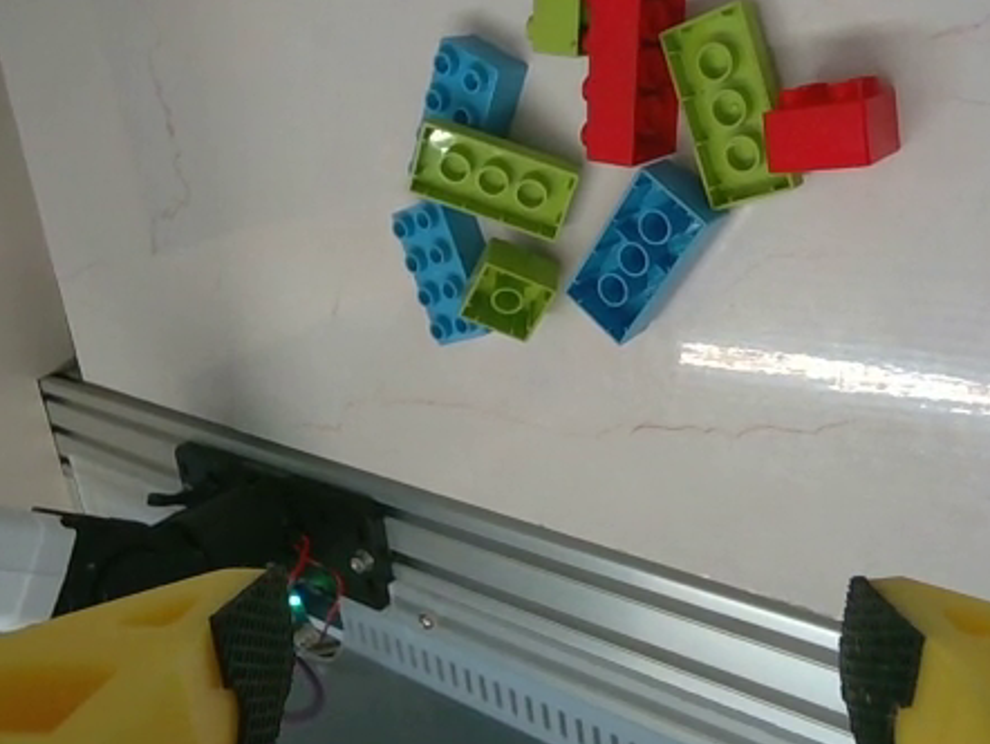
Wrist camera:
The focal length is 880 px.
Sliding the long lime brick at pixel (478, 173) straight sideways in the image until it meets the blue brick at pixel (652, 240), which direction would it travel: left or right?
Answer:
right
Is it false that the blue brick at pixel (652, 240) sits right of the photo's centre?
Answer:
no
